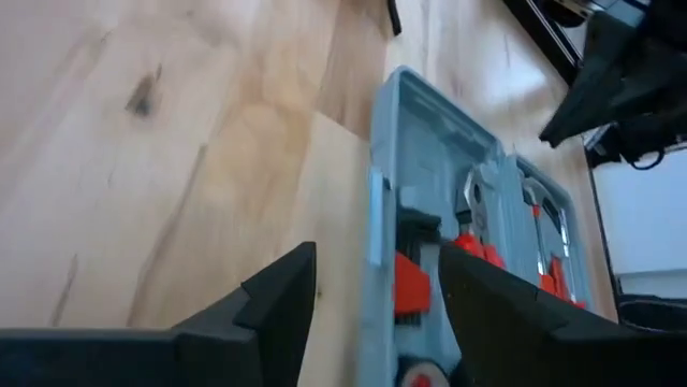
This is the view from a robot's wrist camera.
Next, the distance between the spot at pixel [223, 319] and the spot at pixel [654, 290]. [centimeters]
Roughly 367.2 centimetres

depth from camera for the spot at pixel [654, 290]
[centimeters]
Roughly 270.5 centimetres

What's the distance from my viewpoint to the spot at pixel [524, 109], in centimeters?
Roughly 38.9 centimetres

